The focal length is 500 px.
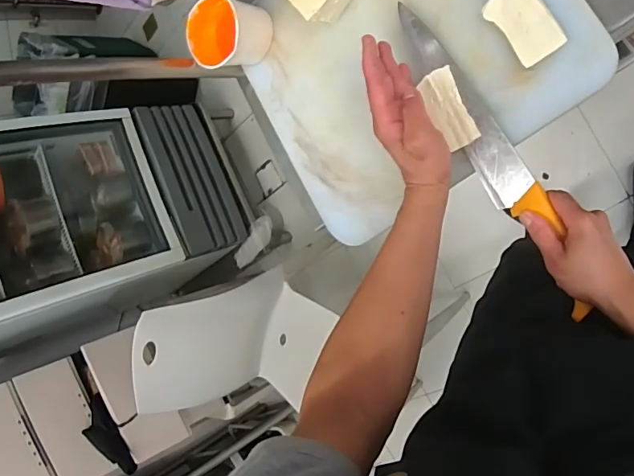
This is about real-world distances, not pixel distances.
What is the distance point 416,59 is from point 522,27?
12.0cm

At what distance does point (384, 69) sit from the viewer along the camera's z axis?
473 mm

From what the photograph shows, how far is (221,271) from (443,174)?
155.9 cm

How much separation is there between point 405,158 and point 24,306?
1.205 m

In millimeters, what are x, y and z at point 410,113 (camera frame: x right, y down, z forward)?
(85, -115, 445)

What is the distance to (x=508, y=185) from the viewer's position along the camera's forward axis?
0.460 metres

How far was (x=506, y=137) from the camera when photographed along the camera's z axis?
45.5 cm

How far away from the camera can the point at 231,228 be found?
5.345 feet

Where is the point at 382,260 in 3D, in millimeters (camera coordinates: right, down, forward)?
(60, 21, 453)

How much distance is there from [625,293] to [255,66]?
1.704 feet

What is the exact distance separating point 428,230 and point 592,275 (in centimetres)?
15.7

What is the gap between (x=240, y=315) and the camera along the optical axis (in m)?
1.272

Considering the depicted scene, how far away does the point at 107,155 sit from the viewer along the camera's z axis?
1.535 metres

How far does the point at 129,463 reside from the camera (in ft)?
3.737

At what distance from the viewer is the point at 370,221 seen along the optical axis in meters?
0.583

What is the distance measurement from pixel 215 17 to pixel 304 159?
0.230 metres

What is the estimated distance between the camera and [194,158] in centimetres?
161.3

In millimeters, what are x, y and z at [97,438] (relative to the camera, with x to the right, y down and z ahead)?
(-593, 527, 1149)
